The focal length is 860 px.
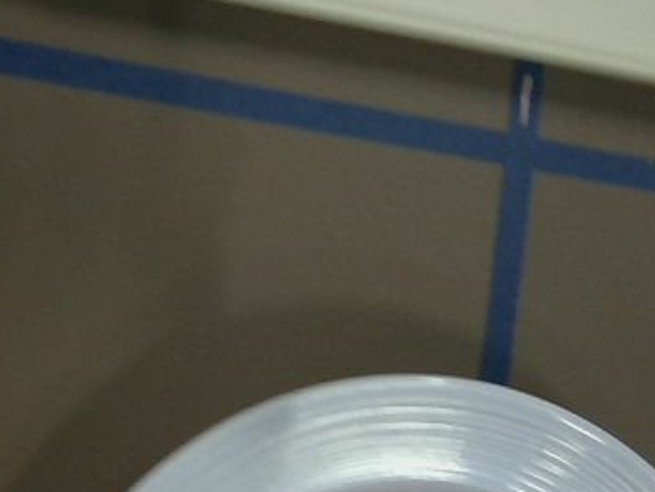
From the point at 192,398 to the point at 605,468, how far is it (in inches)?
4.34

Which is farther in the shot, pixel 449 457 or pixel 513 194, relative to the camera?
pixel 513 194

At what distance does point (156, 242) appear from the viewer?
0.235 m

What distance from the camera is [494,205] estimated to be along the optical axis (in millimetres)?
258

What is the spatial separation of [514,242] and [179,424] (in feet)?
0.363

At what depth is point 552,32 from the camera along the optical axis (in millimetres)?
261

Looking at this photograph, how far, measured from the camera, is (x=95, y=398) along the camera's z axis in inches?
9.00

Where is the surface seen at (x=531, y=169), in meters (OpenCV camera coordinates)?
(0.059, -0.022, 0.261)

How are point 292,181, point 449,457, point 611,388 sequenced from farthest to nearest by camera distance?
point 611,388, point 292,181, point 449,457

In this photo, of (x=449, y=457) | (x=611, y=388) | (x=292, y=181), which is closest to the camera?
(x=449, y=457)

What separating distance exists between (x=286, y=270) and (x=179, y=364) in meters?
0.040

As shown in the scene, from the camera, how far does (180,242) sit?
0.237m

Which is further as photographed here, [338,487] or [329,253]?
[329,253]

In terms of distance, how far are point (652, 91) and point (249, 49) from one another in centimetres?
12.1

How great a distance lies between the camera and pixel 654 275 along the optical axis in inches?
10.60

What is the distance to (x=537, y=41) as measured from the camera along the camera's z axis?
26.0cm

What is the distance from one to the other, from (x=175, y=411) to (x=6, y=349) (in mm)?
49

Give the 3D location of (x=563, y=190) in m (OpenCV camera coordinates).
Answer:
(0.069, -0.016, 0.263)

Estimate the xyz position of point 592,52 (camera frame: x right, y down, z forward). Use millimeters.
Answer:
(76, -56, 264)

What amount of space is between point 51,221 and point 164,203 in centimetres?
3.1

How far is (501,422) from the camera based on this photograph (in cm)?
22.0

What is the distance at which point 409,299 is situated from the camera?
0.251 meters

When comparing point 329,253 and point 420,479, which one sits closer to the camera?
point 420,479
